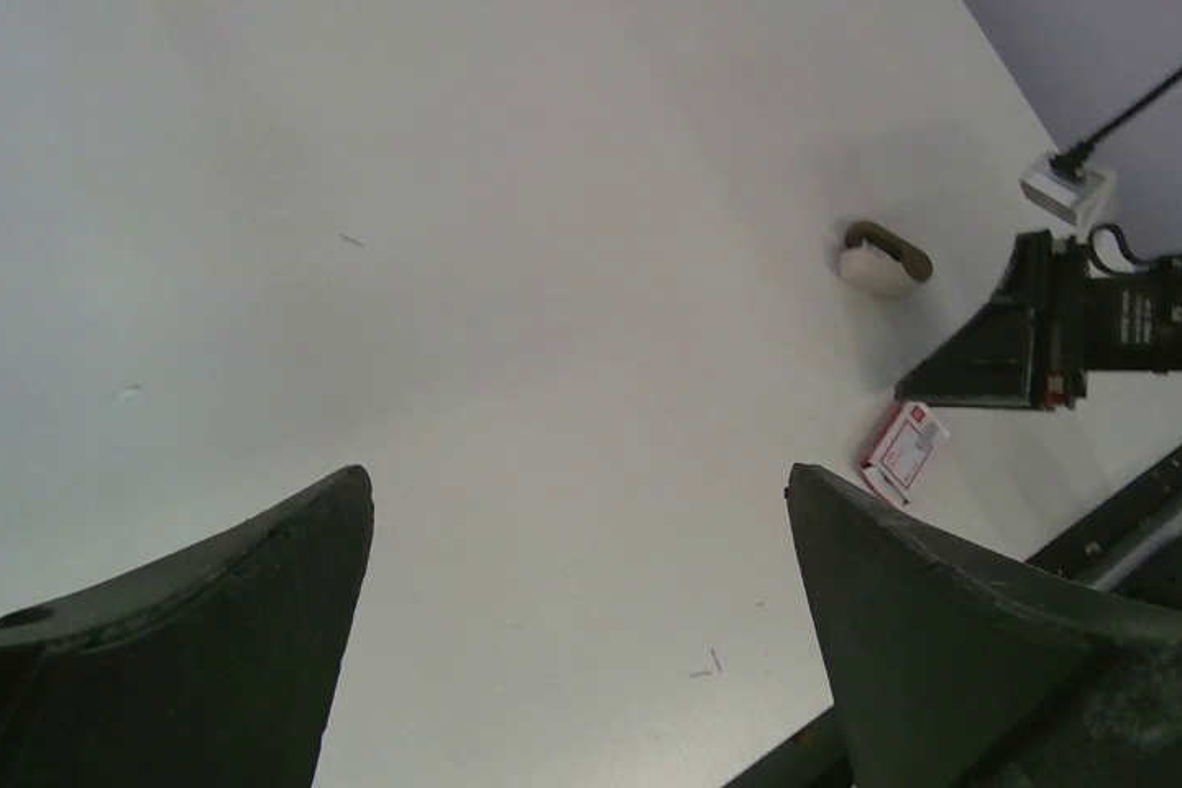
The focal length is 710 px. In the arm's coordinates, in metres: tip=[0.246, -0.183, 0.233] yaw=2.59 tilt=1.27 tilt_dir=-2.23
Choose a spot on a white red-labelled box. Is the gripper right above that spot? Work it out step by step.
White red-labelled box: at (910, 435)
Where the gripper would land: (435, 590)
Gap right in the image: about 0.310 m
Gap up in the image: about 0.112 m
Image right, in the arm's axes = (cos(yaw), sin(yaw)) = (cos(2.59), sin(2.59)) = (-0.852, 0.524)
Image up, in the arm's axes = (-sin(yaw), cos(yaw)) = (-0.524, -0.852)
Move = gap right * image right + gap up * image up = 0.310 * (-0.852, 0.524) + 0.112 * (-0.524, -0.852) = (-0.323, 0.067) m
New position = tip + move = (0.246, -0.183) + (-0.323, 0.067) = (-0.077, -0.116) m
Distance to move = sqrt((-0.323)^2 + 0.067^2) = 0.330 m
Lined up (within 0.02 m)? 0.330 >= 0.02, so no
